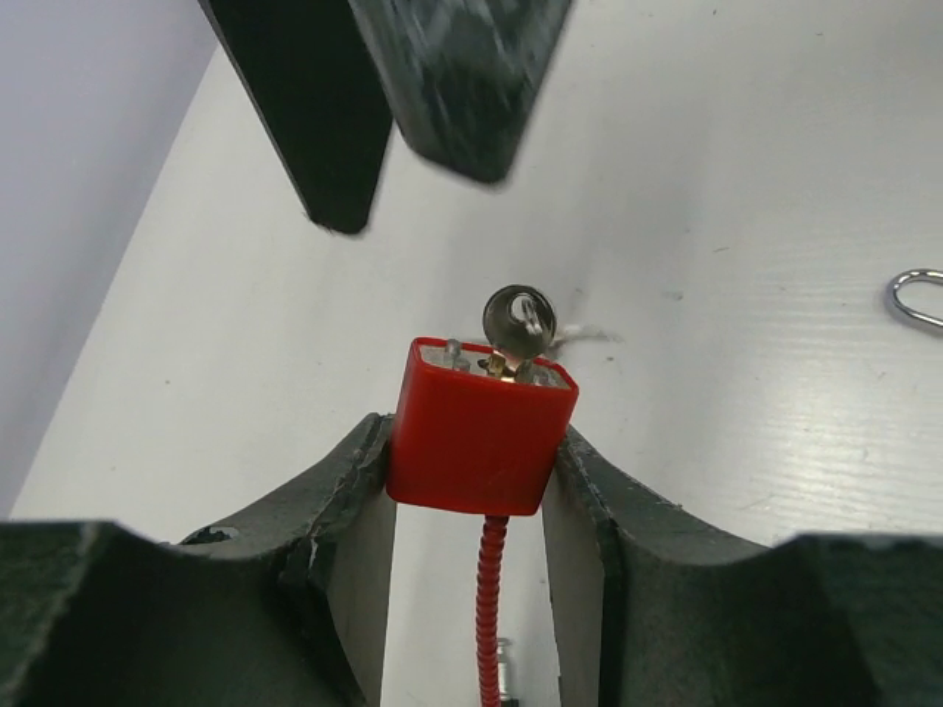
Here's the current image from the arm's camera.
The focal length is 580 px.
width across the red lock: 3.2 centimetres
the red lock z distance from camera: 11.1 centimetres
